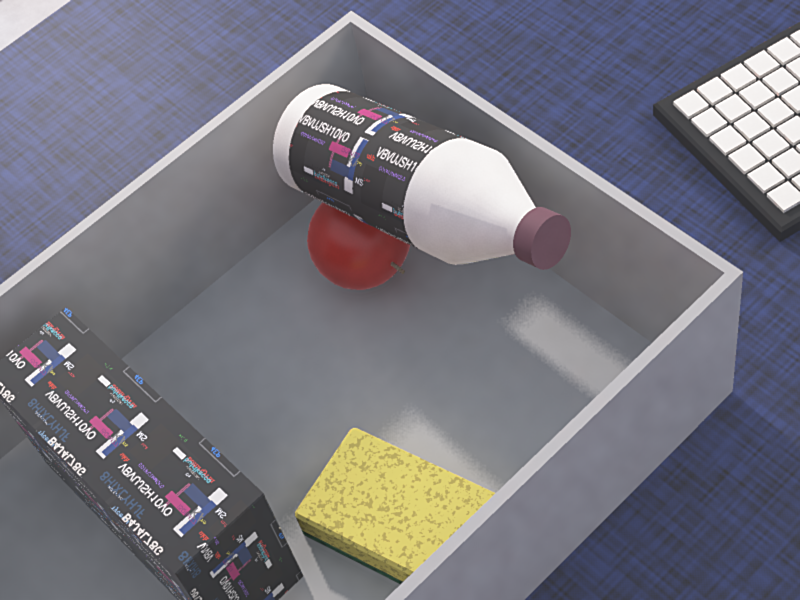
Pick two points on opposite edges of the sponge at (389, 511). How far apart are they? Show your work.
True size ≈ 6.7 cm
Edge pixels: (363, 565), (417, 457)
Size in pixels = sqrt((417 - 363)^2 + (565 - 457)^2) = 121 px
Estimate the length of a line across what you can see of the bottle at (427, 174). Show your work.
True size ≈ 6.5 cm
Edge pixels: (400, 239), (446, 130)
Size in pixels = sqrt((446 - 400)^2 + (239 - 130)^2) = 118 px
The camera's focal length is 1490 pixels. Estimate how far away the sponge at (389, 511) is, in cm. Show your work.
Distance = focal length * true size / size in pixels = 1490 * 6.7 / 121 = 82.5 cm
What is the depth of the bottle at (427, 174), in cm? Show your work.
Distance = focal length * true size / size in pixels = 1490 * 6.5 / 118 = 82.1 cm
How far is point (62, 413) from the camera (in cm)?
78.9
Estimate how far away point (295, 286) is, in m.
0.94
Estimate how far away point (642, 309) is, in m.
0.86
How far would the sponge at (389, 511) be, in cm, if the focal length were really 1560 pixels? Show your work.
Distance = focal length * true size / size in pixels = 1560 * 6.7 / 121 = 86.4 cm
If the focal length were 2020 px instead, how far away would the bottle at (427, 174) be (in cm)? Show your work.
Distance = focal length * true size / size in pixels = 2020 * 6.5 / 118 = 111.3 cm
